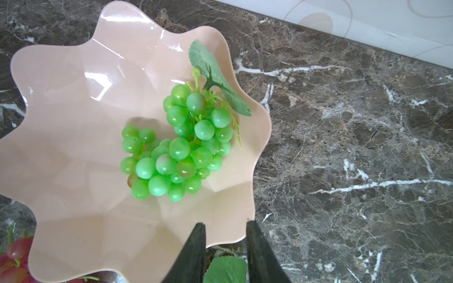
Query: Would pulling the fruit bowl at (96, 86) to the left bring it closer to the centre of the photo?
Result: no
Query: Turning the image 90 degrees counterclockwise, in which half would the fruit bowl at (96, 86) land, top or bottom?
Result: bottom
